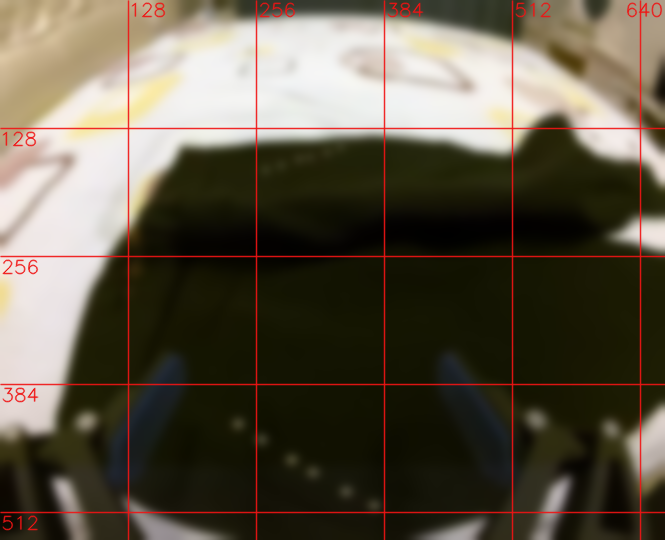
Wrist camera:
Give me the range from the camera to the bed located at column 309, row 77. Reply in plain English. Estimated at 453 mm.
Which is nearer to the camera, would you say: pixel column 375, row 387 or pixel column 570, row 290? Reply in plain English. It looks like pixel column 375, row 387 is nearer.
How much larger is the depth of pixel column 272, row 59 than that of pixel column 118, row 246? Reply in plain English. 338 mm more distance.
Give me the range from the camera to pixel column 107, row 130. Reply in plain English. 374 mm, roughly.
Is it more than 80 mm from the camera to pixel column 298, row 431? Yes.
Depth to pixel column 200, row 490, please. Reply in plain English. 113 mm from the camera.
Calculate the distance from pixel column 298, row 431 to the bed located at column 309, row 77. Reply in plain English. Roughly 512 mm in a straight line.
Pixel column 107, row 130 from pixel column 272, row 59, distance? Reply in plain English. Around 366 mm.
